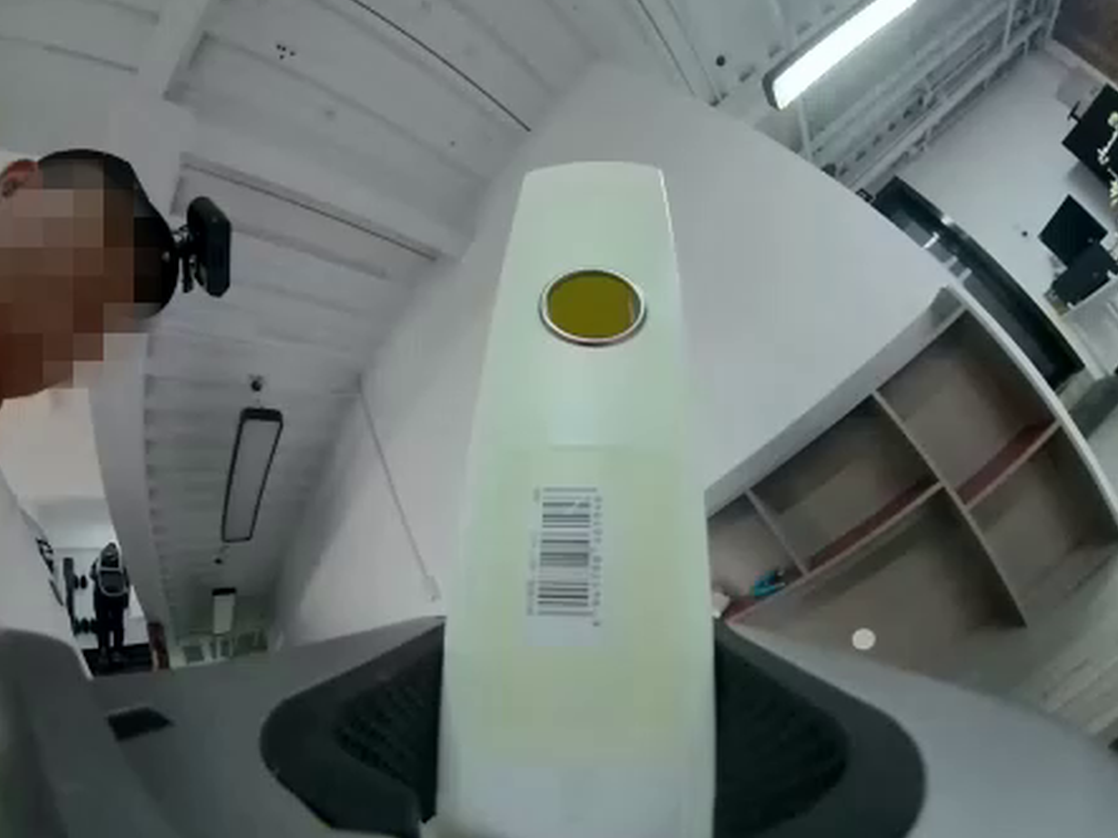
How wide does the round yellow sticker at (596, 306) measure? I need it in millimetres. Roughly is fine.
around 28 millimetres
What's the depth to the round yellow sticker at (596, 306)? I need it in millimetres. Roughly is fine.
around 101 millimetres
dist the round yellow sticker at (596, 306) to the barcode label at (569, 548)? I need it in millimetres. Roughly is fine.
around 64 millimetres
